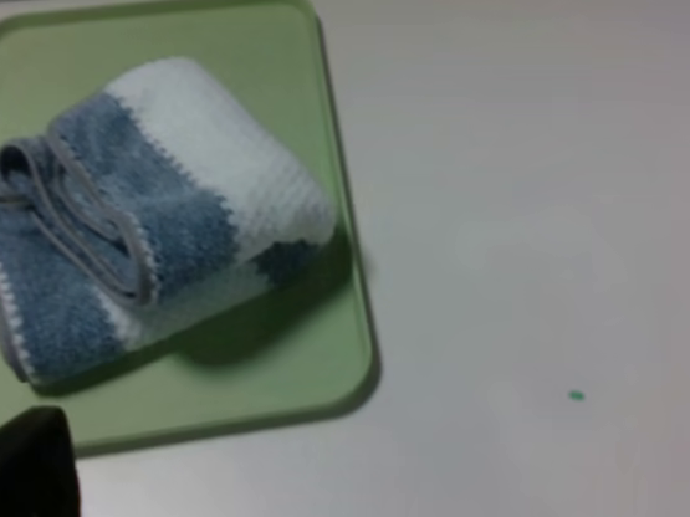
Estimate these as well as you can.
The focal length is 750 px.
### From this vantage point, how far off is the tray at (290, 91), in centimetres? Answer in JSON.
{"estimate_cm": 56.5}

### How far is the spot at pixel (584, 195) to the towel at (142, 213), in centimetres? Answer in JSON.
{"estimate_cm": 28.5}

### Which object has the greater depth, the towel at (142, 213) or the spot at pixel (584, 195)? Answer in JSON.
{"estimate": "spot at pixel (584, 195)"}

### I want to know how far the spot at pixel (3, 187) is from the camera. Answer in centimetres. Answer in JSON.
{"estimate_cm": 44.0}

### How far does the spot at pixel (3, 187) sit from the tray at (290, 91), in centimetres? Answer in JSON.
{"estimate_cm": 21.6}

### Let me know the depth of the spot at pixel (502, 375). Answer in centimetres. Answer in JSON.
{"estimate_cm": 42.4}

